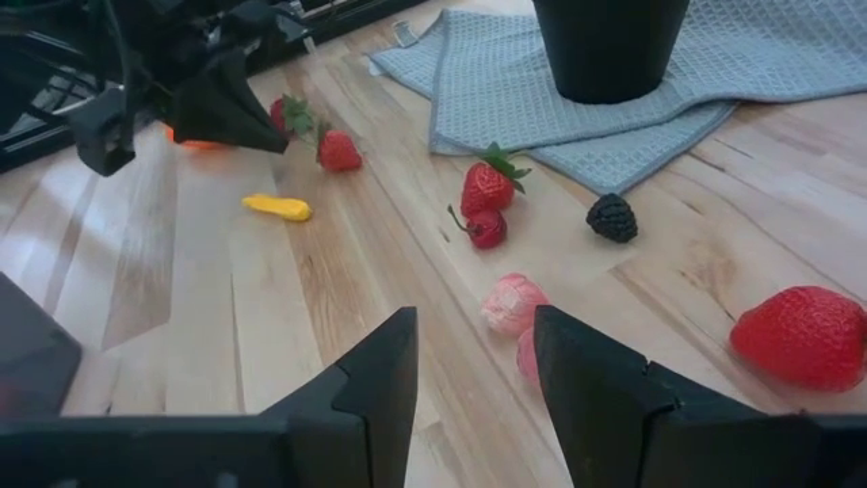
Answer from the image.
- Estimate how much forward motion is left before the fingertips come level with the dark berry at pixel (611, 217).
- 12.8 centimeters
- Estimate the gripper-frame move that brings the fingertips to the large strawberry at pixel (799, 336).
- 12.3 centimeters right, 3.1 centimeters down, 4.2 centimeters forward
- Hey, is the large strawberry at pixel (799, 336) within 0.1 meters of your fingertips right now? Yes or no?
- no
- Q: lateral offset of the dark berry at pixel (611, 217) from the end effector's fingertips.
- 8.3 centimeters right
